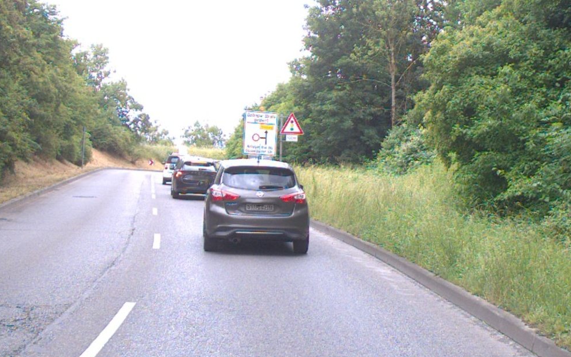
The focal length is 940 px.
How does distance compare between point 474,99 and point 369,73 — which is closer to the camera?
point 474,99

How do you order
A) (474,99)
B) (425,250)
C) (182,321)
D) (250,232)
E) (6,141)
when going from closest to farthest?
(182,321)
(425,250)
(250,232)
(474,99)
(6,141)

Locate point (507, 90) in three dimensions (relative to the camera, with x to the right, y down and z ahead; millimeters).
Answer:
(3995, -1522, 16593)

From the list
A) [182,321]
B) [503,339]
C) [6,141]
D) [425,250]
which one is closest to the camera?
[503,339]

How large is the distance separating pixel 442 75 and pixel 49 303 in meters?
10.3

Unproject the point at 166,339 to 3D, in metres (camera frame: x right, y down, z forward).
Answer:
(-1.02, 1.32, 8.21)

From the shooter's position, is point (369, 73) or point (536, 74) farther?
point (369, 73)

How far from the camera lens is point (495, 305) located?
30.8 ft

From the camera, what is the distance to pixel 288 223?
601 inches

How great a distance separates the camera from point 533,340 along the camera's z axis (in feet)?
26.2

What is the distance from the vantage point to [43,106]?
36.8m

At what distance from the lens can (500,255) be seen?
10475 mm

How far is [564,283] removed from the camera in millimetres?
8545

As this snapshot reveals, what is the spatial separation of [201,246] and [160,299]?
248 inches

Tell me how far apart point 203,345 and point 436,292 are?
14.1ft

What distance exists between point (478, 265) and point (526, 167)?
6001 millimetres

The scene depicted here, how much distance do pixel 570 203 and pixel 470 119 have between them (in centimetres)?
352

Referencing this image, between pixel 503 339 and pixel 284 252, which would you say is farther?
pixel 284 252

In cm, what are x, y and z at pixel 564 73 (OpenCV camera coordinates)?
(530, -190, 1741)

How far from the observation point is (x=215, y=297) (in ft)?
35.2

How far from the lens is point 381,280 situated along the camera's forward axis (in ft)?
41.7

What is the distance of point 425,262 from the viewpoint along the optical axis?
13.1 meters

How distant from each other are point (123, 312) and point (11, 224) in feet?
37.2
